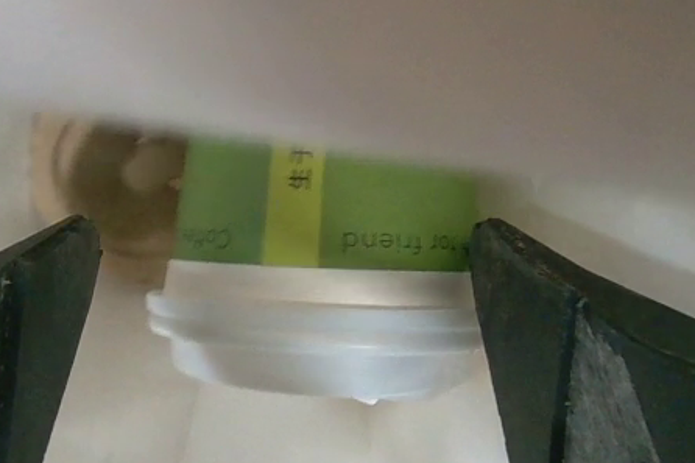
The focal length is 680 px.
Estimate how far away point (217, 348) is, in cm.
13.2
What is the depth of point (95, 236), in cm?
14.7
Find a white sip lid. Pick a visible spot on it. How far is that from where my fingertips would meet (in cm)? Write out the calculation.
Where the fingertips would meet: pixel (278, 224), depth ≈ 14.9 cm
White sip lid: pixel (360, 335), depth ≈ 13.1 cm
Forward = object depth - fingertip depth = 13.1 - 14.9 = -1.8 cm
Right of the fingertips ≈ 1.7 cm
Down from the fingertips ≈ 2.0 cm
Distance = √(forward² + right² + down²) = √((-1.8)² + 1.7² + 2.0²) = 3.2 cm
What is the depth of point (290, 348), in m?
0.132
